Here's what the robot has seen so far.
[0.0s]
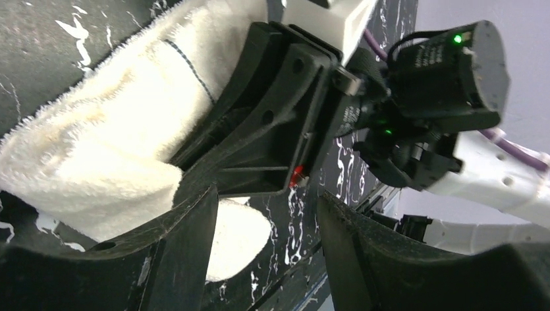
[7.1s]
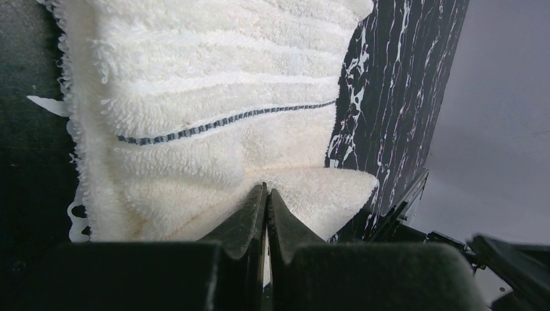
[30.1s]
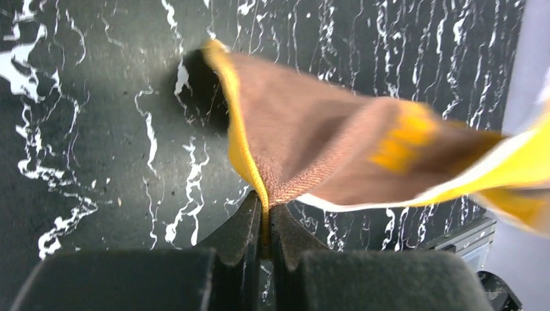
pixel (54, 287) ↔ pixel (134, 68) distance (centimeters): 26.3
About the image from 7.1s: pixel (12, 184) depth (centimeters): 7.8
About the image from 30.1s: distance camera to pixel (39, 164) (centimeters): 23.2
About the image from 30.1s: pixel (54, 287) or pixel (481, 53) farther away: pixel (481, 53)
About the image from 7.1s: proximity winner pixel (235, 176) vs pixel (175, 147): pixel (175, 147)
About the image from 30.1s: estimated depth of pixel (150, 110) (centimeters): 26.8
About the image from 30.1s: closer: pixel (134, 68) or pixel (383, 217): pixel (134, 68)
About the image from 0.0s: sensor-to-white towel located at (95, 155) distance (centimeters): 13.3
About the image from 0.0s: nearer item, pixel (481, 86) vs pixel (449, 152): pixel (481, 86)
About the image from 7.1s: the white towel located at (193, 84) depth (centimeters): 10.8
